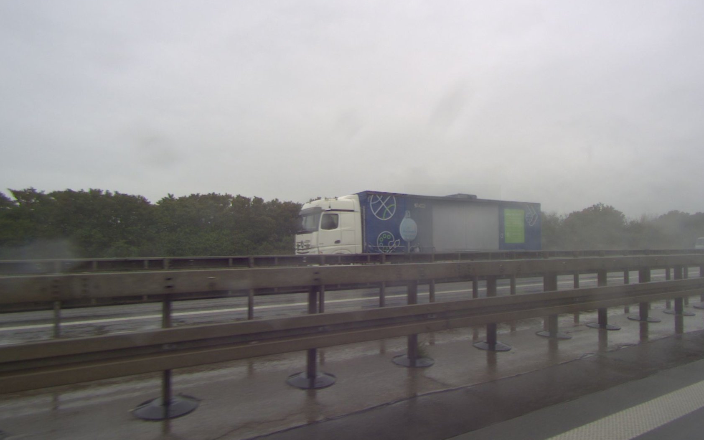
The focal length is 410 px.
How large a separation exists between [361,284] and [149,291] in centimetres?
199

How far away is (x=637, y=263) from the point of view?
7365 mm

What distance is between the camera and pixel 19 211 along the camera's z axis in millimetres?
22824

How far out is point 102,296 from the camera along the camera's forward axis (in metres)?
3.08

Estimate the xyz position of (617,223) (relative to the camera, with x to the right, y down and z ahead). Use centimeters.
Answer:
(3495, 45, 5367)

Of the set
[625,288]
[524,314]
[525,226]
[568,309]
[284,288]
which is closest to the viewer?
[284,288]

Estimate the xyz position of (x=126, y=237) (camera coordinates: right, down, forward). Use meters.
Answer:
(-13.31, 1.02, 24.51)

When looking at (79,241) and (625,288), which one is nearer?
(625,288)

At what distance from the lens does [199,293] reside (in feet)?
11.4

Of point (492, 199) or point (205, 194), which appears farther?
point (205, 194)

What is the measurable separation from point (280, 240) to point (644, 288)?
23787 millimetres

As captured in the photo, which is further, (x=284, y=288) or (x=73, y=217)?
(x=73, y=217)

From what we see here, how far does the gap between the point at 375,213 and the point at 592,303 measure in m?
14.9

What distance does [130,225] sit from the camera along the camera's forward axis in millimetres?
24443

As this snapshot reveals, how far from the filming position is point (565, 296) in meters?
5.67

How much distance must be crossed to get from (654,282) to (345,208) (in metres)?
14.2

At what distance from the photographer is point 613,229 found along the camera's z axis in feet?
171

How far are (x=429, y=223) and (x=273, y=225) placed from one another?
12.0m

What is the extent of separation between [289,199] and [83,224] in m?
13.7

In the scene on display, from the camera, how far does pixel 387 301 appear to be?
4.37m

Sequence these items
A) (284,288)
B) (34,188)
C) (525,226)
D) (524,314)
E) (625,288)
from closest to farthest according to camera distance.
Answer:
(284,288) → (524,314) → (625,288) → (34,188) → (525,226)

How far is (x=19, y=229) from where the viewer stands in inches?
841

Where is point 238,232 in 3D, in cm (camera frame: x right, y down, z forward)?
(-769, 79, 2808)
